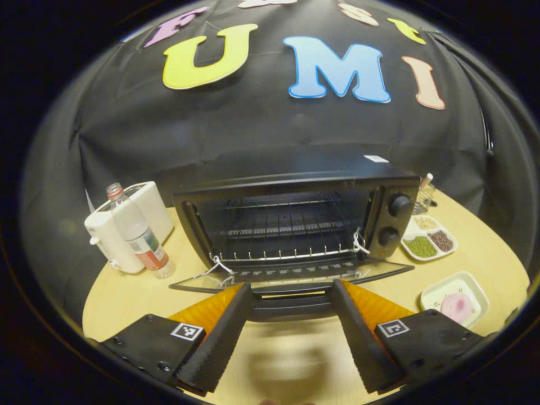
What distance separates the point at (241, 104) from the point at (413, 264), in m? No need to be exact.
0.64 m.

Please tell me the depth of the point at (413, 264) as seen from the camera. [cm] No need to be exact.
26 cm.

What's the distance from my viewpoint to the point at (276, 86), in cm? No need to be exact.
43 cm.

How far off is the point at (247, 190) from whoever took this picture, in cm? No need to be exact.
21 cm.

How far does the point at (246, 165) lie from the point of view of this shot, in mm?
292 mm.

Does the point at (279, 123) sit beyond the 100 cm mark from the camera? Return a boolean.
False

